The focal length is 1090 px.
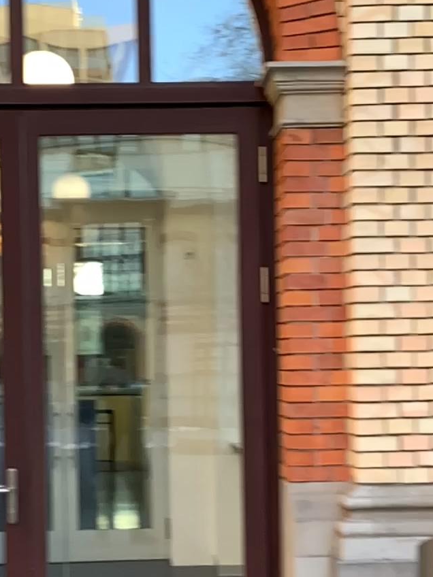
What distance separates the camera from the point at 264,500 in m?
4.93

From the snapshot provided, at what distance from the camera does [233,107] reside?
5029mm

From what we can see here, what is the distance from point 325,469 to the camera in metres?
4.68

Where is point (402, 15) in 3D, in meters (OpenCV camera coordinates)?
(0.78, -1.16, 4.75)

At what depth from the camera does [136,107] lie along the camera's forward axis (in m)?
4.96

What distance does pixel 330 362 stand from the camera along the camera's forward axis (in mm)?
4684

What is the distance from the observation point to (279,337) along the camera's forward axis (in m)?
4.87

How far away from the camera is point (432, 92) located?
474 cm

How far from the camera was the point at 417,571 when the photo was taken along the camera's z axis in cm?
443

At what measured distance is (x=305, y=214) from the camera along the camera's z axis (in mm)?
4787
